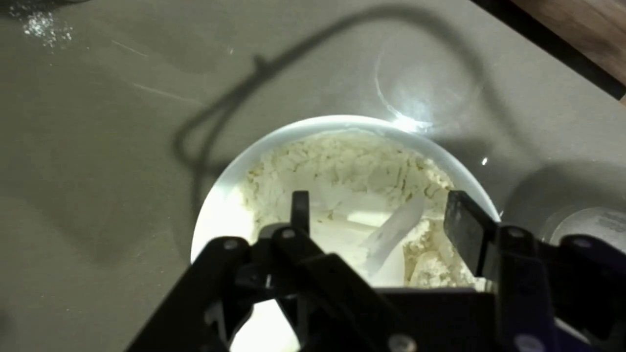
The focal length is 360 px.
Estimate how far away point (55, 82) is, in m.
0.284
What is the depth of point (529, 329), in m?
0.072
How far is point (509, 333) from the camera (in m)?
0.072
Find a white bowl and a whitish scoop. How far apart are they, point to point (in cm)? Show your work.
White bowl: pixel (229, 210), depth ≈ 19.0 cm
Whitish scoop: pixel (395, 233), depth ≈ 18.7 cm
Difference across the image ≈ 8.8 cm
Depth difference = 19.0 − 18.7 = 0.3 cm
Distance = √(difference across the image² + depth difference²) = √(8.8² + 0.3²) = 8.8 cm
